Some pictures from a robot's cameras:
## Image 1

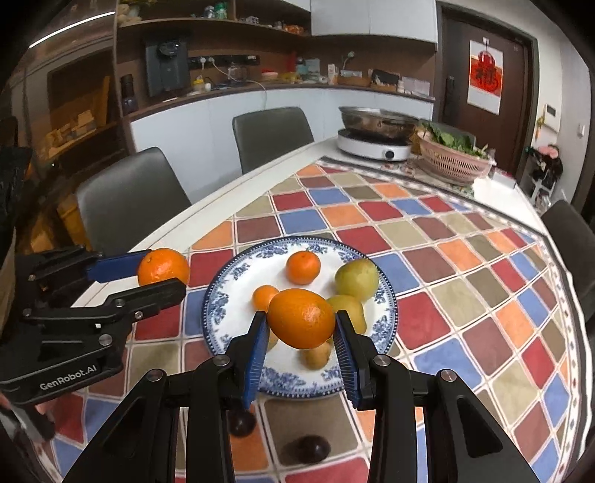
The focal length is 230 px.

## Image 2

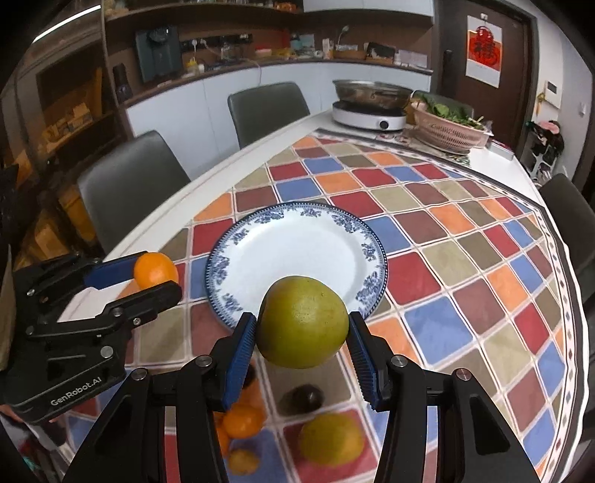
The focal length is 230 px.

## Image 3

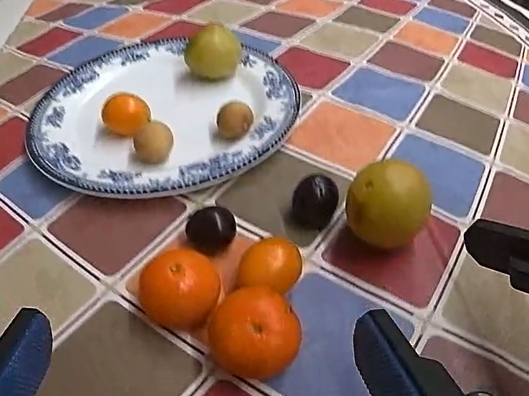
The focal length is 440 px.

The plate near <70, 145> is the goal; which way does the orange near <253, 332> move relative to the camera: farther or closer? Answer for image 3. farther
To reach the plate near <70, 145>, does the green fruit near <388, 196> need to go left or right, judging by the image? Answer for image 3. left
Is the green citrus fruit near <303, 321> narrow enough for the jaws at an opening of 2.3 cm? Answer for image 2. No.
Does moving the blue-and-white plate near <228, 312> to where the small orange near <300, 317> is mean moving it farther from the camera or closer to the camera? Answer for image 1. closer
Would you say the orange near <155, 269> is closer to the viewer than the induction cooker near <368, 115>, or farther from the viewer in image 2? closer
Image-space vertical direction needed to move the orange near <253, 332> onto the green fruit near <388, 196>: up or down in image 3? up
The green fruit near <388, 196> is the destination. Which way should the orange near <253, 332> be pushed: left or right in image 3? right
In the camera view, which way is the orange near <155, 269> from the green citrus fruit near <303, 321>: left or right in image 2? left
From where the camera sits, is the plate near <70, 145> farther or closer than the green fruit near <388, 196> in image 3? farther
